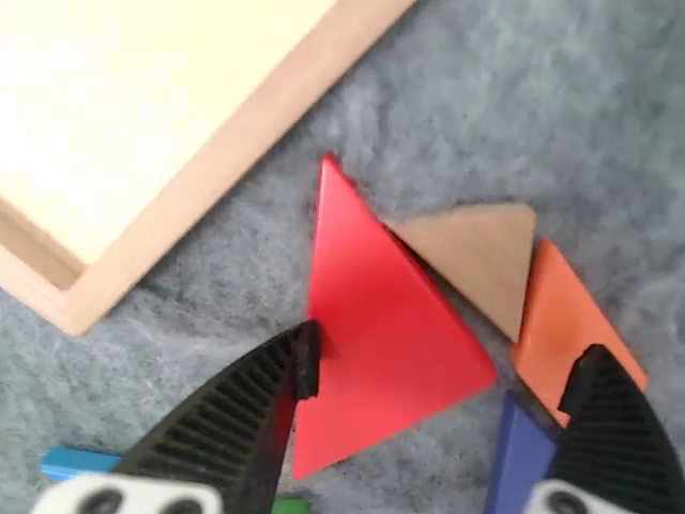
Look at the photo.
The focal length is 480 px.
[INFO] camera-to-red triangle near x=375, y=333 distance: 11.9 cm.
[INFO] point-to-point distance the red triangle near x=375, y=333–pixel x=25, y=396: 10.1 cm.
[INFO] range to pixel x=47, y=263: 11.5 cm.
